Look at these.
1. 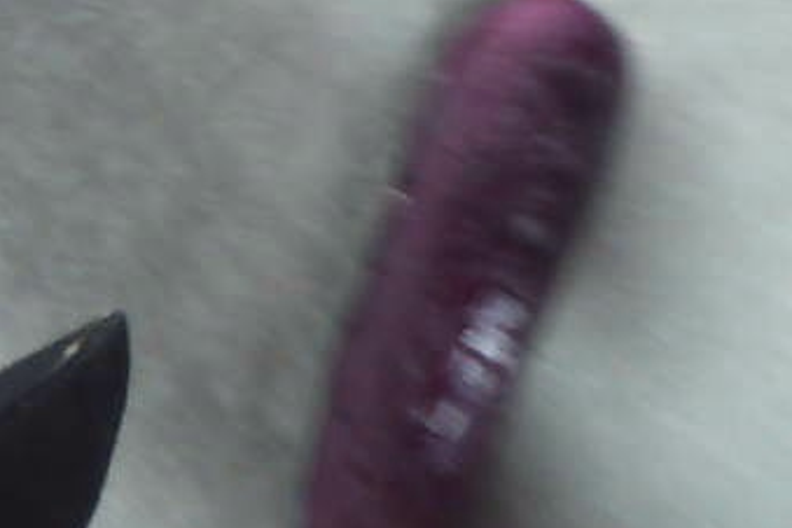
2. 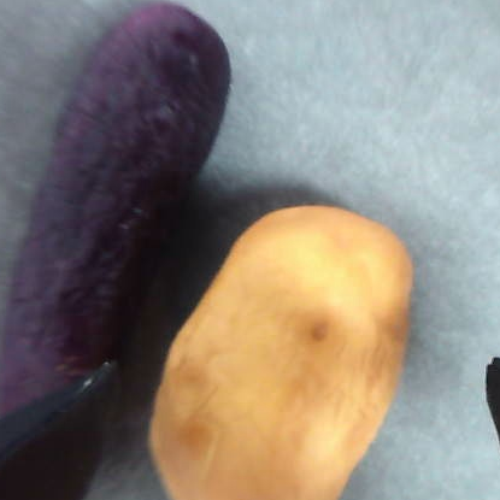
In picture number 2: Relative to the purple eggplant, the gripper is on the right.
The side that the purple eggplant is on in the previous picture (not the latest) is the right.
